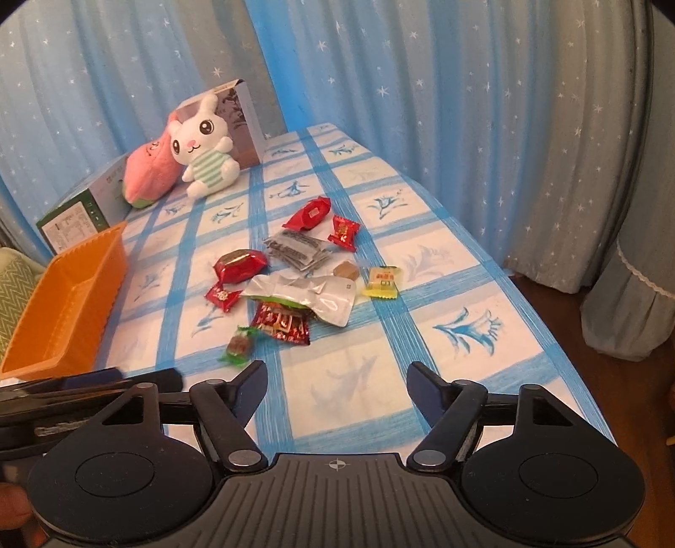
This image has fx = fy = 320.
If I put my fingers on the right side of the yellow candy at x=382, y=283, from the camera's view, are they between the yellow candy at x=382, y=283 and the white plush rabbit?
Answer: No
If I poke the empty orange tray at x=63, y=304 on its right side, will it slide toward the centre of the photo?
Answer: No
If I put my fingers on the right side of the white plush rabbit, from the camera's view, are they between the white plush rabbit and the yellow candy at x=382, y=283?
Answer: Yes
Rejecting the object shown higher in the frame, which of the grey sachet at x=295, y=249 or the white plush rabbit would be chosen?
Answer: The grey sachet
